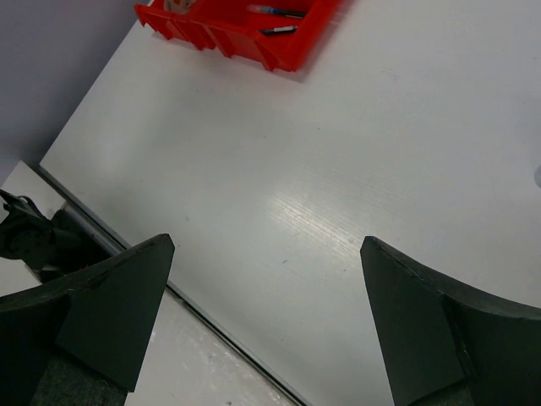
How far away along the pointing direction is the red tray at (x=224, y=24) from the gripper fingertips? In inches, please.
Around 15.5 in forward.
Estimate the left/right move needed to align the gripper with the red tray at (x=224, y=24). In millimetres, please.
My estimate is 70 mm to the left.
